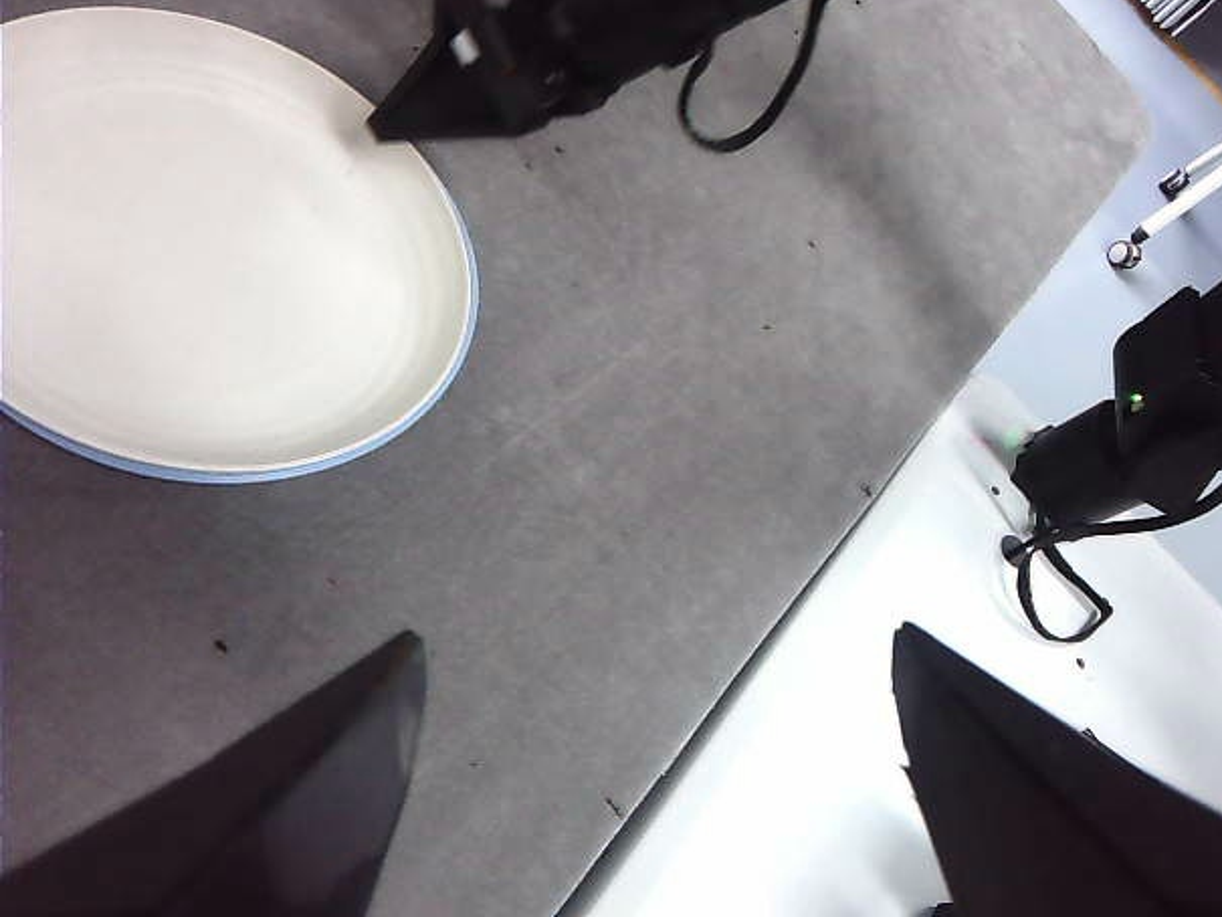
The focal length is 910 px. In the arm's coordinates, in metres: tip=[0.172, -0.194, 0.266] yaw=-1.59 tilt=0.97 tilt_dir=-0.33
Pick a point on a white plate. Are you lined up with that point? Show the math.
White plate: pixel (239, 281)
Going straight down, the gripper lands at: (373, 864)
Error right in the picture ~ -0.087 m
Error up in the picture ~ 0.200 m
Picture right, in the arm's axes = (cos(yaw), sin(yaw)) = (cos(-1.59), sin(-1.59)) = (-0.019, -1.000)
Picture up, in the arm's axes = (-sin(yaw), cos(yaw)) = (1.000, -0.019)
Move = error right * picture right + error up * picture up = -0.087 * (-0.019, -1.000) + 0.200 * (1.000, -0.019) = (0.202, 0.083) m
Goal = tip + move = (0.172, -0.194) + (0.202, 0.083) = (0.374, -0.111) m
Distance to move = sqrt(0.202**2 + 0.083**2) = 0.218 m
Lined up (within 0.02 m)? 0.218 >= 0.02, so no
